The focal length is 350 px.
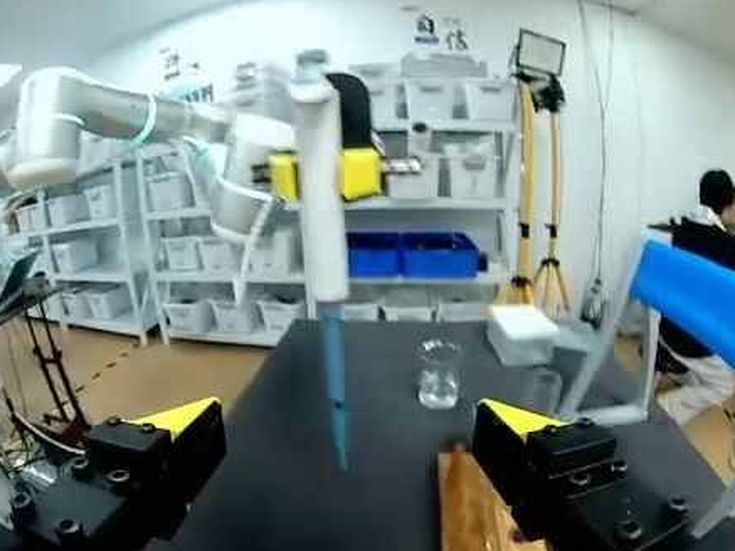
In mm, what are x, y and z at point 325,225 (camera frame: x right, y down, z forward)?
(-23, -27, 192)

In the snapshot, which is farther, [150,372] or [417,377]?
[150,372]

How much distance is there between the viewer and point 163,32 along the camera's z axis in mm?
2125

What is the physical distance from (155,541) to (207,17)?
10.422ft

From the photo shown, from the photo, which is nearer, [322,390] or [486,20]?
[322,390]

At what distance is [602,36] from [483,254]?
211.6 centimetres

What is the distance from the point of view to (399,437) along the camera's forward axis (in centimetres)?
43.1

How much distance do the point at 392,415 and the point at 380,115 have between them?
5.674ft

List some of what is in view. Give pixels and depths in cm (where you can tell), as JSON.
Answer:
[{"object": "pipette", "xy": [320, 207], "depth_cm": 18.8}, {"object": "beaker", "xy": [439, 375]}]

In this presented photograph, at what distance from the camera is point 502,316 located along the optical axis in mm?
640

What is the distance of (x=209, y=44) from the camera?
7.048ft

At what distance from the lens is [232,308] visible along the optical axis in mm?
2137

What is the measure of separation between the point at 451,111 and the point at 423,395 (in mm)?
1667

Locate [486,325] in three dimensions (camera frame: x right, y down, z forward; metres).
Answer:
(0.271, 0.111, 0.766)

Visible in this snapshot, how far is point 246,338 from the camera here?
7.218ft

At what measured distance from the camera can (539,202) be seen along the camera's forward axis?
2.221 m

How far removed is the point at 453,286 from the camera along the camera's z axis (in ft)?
7.773
